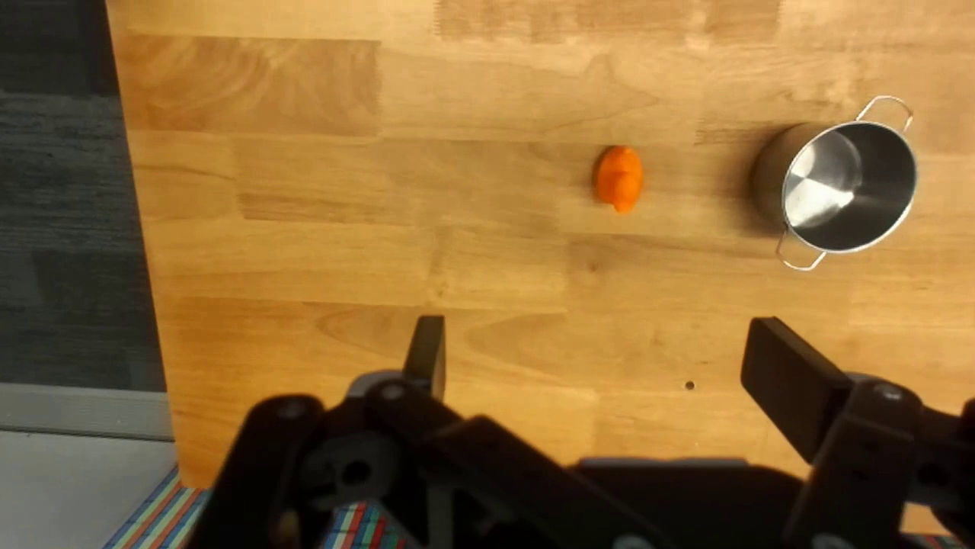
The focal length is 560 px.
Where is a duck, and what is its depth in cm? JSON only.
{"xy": [620, 179], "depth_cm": 45.6}
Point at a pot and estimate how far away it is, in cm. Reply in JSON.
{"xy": [842, 191], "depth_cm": 46.7}
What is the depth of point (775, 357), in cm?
14.3
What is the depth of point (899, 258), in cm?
49.5
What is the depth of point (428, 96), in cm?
48.0
